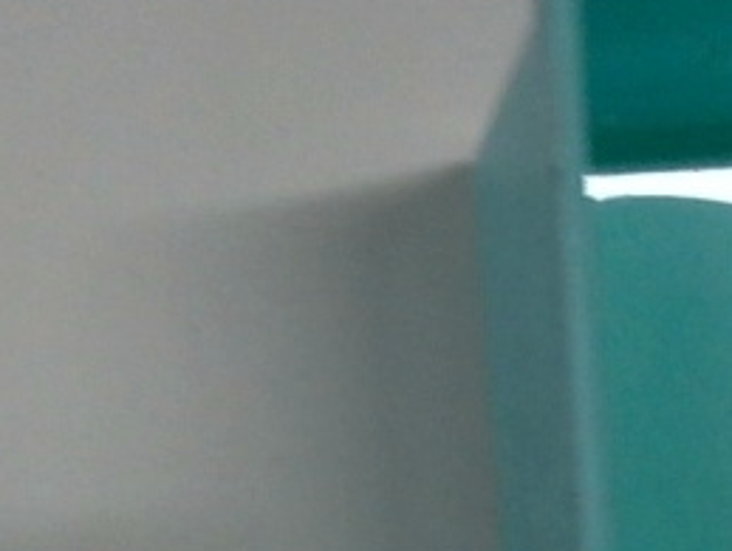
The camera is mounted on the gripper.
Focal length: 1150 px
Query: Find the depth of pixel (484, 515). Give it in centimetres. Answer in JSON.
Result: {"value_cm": 21.7}
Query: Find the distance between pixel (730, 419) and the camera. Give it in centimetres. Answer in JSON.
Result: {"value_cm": 22.1}
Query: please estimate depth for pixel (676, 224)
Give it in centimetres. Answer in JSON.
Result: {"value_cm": 22.7}
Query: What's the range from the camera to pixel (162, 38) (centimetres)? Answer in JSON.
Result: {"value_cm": 22.7}
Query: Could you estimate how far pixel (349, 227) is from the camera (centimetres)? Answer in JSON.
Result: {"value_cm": 22.4}
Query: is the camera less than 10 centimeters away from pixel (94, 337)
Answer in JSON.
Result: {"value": false}
